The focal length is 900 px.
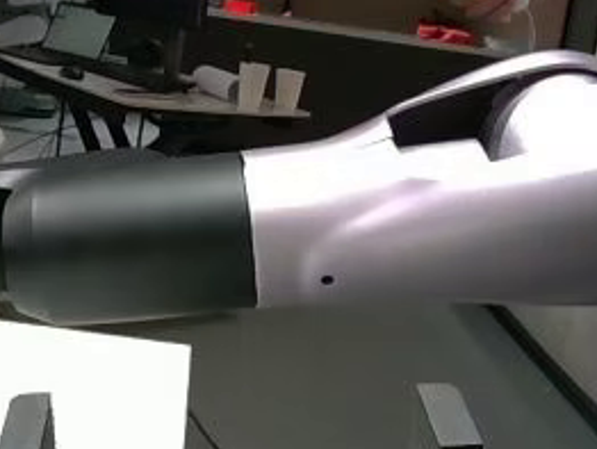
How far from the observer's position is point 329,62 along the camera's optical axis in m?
4.63

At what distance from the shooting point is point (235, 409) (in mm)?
2226

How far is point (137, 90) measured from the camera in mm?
2668

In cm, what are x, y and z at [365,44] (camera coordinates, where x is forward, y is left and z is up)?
(462.1, -33.9, 93.0)

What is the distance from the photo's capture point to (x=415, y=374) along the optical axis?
266.9 centimetres

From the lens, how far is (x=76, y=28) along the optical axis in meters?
2.92

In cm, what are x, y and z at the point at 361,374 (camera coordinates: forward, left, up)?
(258.8, -16.8, -41.5)

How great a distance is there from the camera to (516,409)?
2570mm

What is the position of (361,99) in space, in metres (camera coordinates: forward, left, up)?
(4.696, -0.317, 0.657)

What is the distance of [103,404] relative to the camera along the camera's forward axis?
705 millimetres

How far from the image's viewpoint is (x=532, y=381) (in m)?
2.83

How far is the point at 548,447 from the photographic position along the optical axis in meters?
2.37
